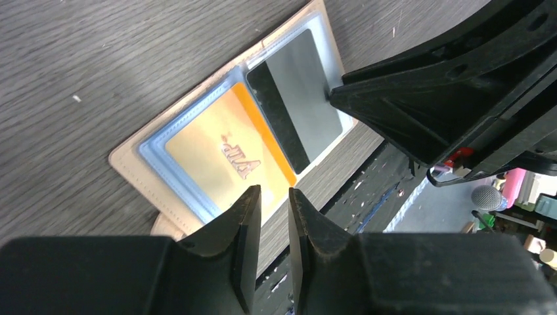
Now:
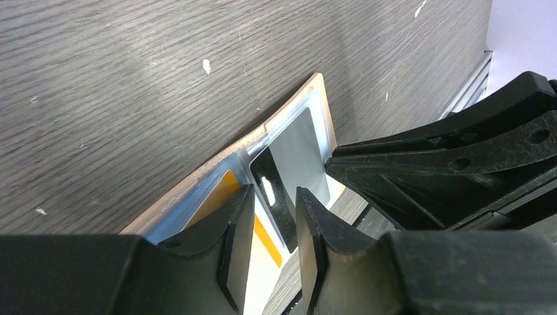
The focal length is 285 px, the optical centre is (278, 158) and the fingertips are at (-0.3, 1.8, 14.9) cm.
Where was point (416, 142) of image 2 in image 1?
[418, 56]
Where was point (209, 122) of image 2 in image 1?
[212, 37]
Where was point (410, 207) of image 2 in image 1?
[414, 129]
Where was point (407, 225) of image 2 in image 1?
[414, 151]
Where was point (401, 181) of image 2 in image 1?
[403, 102]
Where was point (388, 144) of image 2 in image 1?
[390, 63]
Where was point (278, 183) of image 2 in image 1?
[280, 106]
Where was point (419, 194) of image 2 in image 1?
[421, 114]
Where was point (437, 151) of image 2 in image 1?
[438, 63]
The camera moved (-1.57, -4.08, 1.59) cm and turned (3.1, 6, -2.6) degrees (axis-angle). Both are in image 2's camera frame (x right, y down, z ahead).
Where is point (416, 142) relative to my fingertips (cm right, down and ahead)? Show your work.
In image 1: (418, 56)
Lens distortion: small
With the camera's turn undone = (418, 56) rotated by (-3.1, -6, 2.6) degrees = (384, 83)
Disparity in y = 83 - 142 = -59 px
Pixels from centre = 83 - 158 = -75 px
Depth = (focal length * move down - pixels from centre * move ahead) / disparity = (285 * (-4.08) - (-75) * 1.59) / (-59) = (-1162.8 - (-119.25)) / (-59) = -1043.55 / (-59) = 17.7 cm
Right of the camera = (x - centre x) * depth / focal length = (416 - 278) * 17.7 / 285 = 8.6 cm
Down from the camera = (y - centre y) * depth / focal length = (142 - 158) * 17.7 / 285 = -1.0 cm
From the fingertips = (right, down, depth) - fingertips = (8.6, -1.0, 17.7) - (-0.3, 1.8, 14.9) = (8.9, -2.8, 2.8) cm
Would closing now pinch that exact spot? no
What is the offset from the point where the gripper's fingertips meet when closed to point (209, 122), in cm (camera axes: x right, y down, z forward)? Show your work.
In image 1: (212, 37)
Lens distortion: small
With the camera's turn undone = (212, 37) rotated by (-3.1, -6, 2.6) degrees = (187, 48)
Disparity in y = 48 - 122 = -74 px
Pixels from centre = 48 - 158 = -110 px
Depth = (focal length * move down - pixels from centre * move ahead) / disparity = (285 * (-4.08) - (-110) * 1.59) / (-74) = (-1162.8 - (-174.9)) / (-74) = -987.9 / (-74) = 13.3 cm
Right of the camera = (x - centre x) * depth / focal length = (209 - 278) * 13.3 / 285 = -3.2 cm
Down from the camera = (y - centre y) * depth / focal length = (122 - 158) * 13.3 / 285 = -1.7 cm
From the fingertips = (right, down, depth) - fingertips = (-3.2, -1.7, 13.3) - (-0.3, 1.8, 14.9) = (-2.9, -3.5, -1.6) cm
Would closing now pinch that exact spot? no
